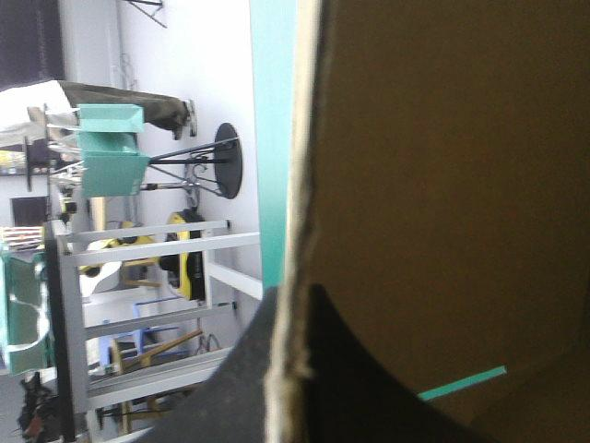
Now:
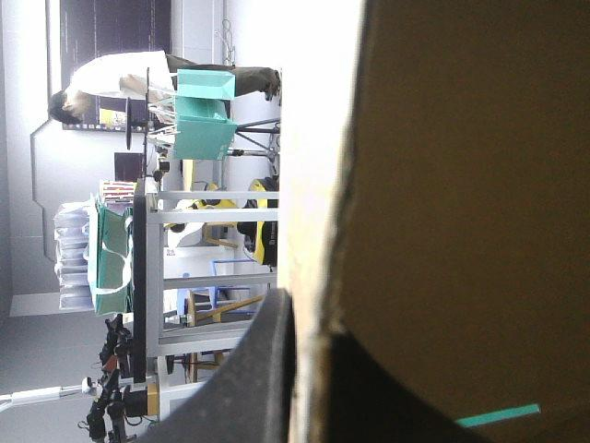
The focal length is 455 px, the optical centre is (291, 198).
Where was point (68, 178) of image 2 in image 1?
out of view
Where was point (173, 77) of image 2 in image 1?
[75, 113]
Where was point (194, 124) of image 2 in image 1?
[103, 159]
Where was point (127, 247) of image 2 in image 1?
[40, 296]
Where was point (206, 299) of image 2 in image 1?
[131, 345]
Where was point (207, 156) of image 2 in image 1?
[120, 192]
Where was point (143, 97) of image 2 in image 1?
[42, 135]
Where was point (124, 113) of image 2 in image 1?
[22, 153]
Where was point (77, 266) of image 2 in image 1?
out of view
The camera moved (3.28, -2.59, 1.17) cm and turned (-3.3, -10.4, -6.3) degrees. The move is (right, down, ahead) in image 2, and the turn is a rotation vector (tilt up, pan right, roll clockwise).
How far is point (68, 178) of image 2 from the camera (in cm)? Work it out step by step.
In image 1: out of view, so can't triangulate
Depth by eye ~ 612.9 cm
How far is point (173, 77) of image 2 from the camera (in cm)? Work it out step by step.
In image 1: (75, 113)
Lens distortion: small
Without the rotation = (75, 113) rotated by (3.3, 10.4, 6.3) degrees = (178, 74)
Parallax in x = 178 - 173 = 5 px, too small to triangulate
Depth by eye ~ 314.8 cm
